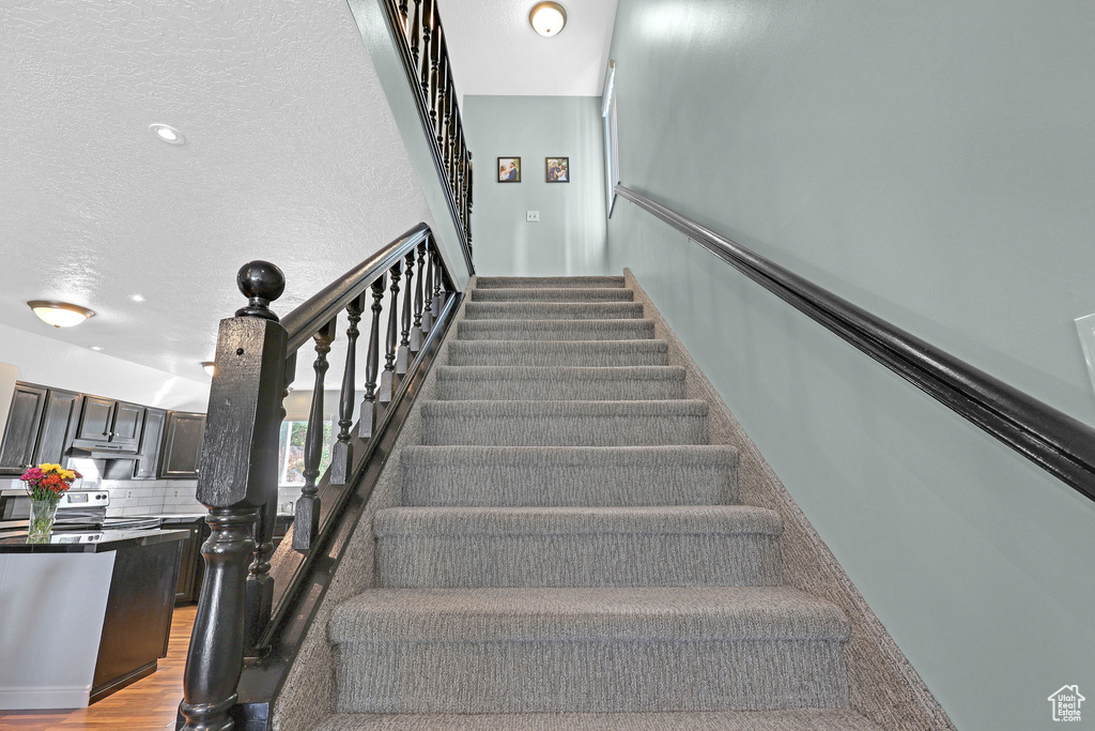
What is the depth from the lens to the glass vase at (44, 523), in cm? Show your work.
Edge pixels: (45, 499), (39, 542)
True size across the line of sight ≈ 24.4 cm
Size in pixels = √((45 - 39)² + (542 - 499)²) = 43 px
Focal length ≈ 550 px
Depth = focal length × true size / size in pixels = 550 × 24.4 / 43 = 312.1 cm
